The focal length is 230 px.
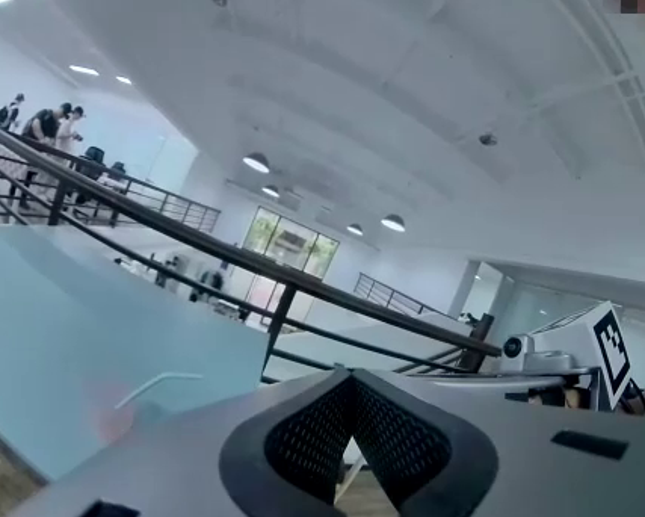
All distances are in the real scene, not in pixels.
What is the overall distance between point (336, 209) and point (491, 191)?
186.80 inches

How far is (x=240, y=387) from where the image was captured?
568mm

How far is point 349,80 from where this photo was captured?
295.3cm

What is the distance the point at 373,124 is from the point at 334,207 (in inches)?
152.78

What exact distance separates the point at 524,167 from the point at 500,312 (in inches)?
131.33

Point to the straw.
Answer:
(162, 377)

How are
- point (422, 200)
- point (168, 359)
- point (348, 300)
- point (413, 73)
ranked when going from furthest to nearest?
point (422, 200) > point (413, 73) > point (348, 300) > point (168, 359)

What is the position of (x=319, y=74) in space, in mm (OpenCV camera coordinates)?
(-114, -2920, 3057)

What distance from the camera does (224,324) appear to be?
88.2 cm

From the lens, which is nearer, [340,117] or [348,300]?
[348,300]

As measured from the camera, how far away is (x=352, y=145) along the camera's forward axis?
4392mm

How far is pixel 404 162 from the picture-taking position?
13.653 ft

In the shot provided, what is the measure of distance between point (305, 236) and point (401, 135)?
479.0 cm

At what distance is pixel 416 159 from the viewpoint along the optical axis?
12.846ft

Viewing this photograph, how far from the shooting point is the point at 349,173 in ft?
17.712

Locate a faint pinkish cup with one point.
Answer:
(111, 410)

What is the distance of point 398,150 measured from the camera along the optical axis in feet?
12.885

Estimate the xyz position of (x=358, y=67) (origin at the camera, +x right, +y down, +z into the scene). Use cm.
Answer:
(45.5, -275.4, 267.1)

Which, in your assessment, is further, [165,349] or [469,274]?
[469,274]
